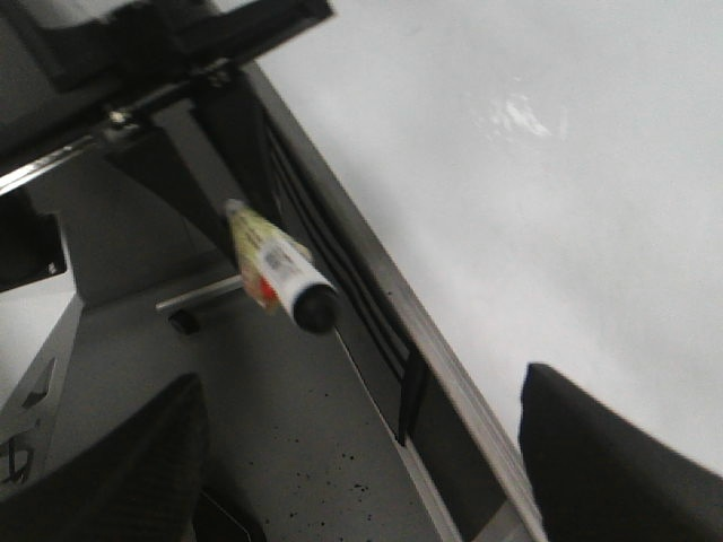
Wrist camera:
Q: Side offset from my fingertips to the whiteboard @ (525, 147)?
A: Something like 9.9cm right.
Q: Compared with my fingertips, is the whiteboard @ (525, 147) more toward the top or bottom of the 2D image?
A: The whiteboard @ (525, 147) is closer to the top edge than the fingertips.
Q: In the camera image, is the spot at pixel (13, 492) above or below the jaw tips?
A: The spot at pixel (13, 492) appears below the jaw tips in the camera image.
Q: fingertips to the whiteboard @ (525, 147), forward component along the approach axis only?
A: The whiteboard @ (525, 147) is 23.6cm ahead.
